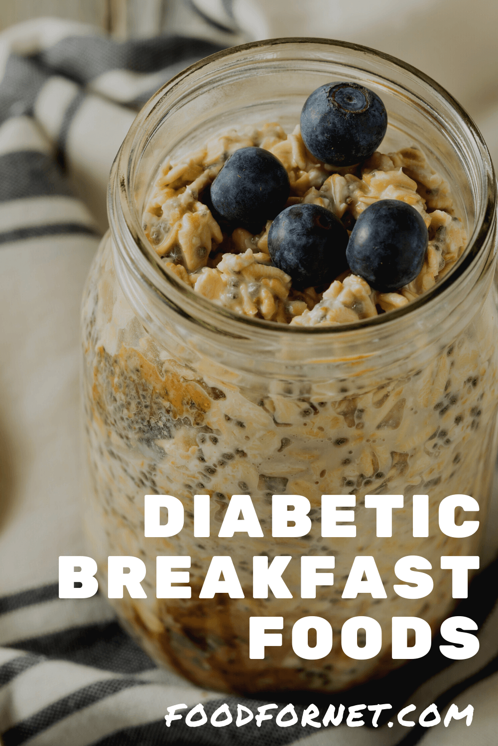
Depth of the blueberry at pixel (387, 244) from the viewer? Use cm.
20.2
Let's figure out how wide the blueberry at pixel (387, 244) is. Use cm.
1.6
